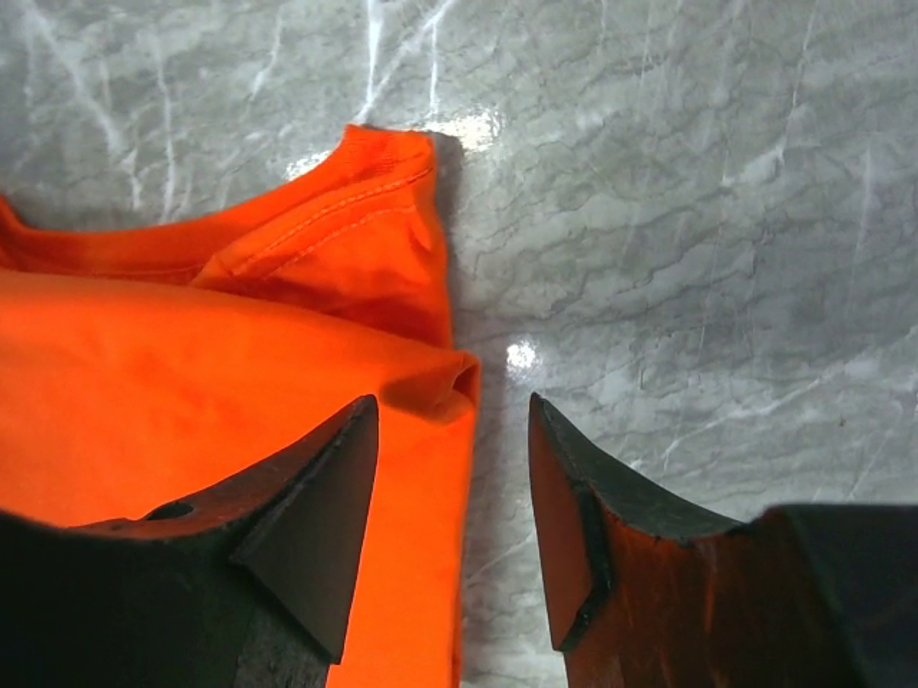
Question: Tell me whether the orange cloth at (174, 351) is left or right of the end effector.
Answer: left

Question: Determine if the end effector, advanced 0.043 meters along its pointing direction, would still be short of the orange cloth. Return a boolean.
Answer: false

